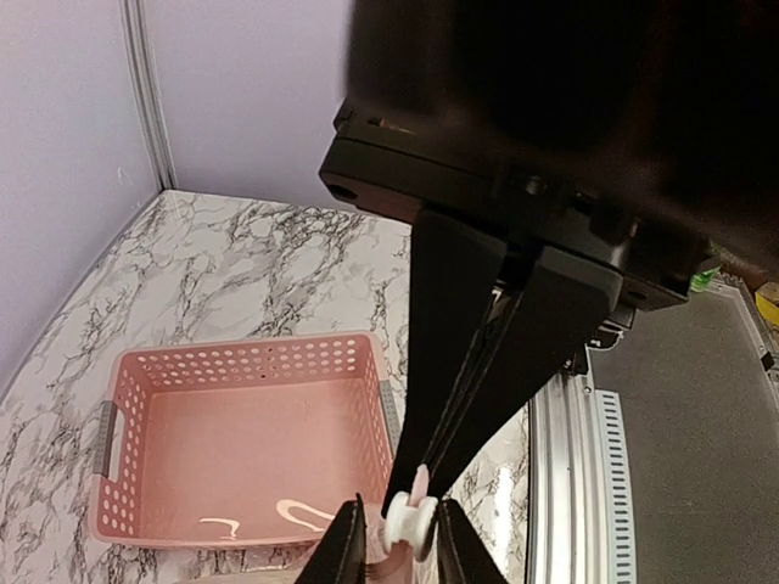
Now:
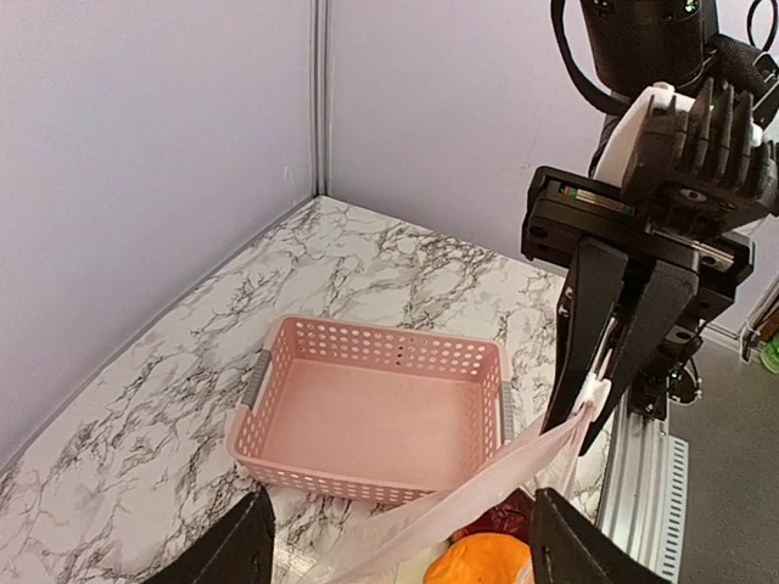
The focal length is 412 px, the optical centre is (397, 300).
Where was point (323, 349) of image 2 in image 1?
[177, 379]
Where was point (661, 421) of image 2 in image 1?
[583, 375]
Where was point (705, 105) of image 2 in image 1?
moved
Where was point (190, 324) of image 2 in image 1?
[45, 376]
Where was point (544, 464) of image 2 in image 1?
moved
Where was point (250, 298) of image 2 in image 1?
[99, 331]
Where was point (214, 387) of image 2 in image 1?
[79, 447]
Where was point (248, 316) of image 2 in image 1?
[100, 353]
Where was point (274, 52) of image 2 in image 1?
[80, 43]
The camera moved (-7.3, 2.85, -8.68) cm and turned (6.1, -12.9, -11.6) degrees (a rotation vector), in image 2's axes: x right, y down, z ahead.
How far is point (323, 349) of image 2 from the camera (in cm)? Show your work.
Same point in image 1: (177, 379)
Lens distortion: too large to triangulate
Estimated depth ≈ 55.1 cm
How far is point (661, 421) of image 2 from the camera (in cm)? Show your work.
Same point in image 1: (583, 375)
Lens distortion: too large to triangulate
Estimated depth ≈ 52.0 cm
